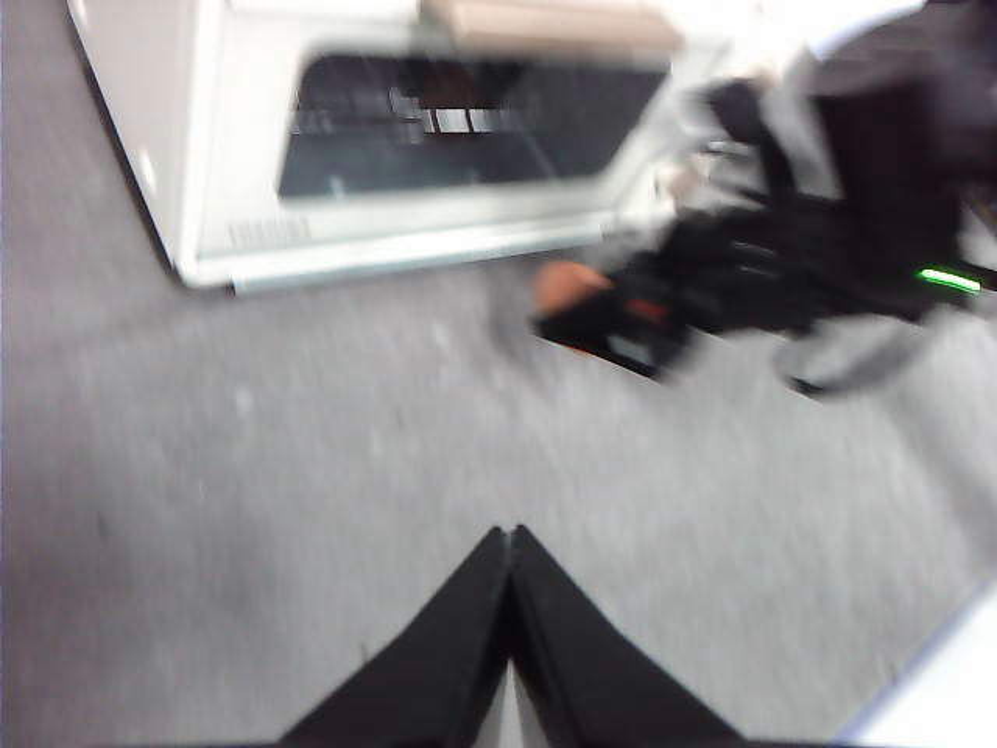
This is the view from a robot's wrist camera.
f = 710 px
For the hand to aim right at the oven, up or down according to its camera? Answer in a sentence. For the fingers to point right at the oven, the wrist-cam view says move up.
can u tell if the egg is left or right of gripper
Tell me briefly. The egg lies to the gripper's right.
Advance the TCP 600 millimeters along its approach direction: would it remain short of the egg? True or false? False.
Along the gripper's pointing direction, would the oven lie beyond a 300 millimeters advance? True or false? False.
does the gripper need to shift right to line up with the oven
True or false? False.
